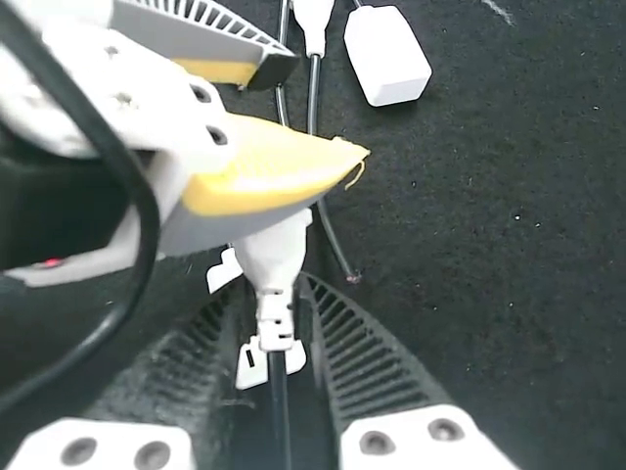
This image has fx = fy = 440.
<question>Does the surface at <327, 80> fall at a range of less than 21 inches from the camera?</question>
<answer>yep</answer>
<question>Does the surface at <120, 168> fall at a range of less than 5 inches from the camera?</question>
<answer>yep</answer>
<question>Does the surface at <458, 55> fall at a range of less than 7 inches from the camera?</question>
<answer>nope</answer>
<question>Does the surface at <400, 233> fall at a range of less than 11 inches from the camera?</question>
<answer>yep</answer>
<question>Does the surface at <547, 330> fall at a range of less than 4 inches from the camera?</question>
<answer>nope</answer>
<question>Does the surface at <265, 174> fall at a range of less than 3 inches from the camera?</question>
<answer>nope</answer>
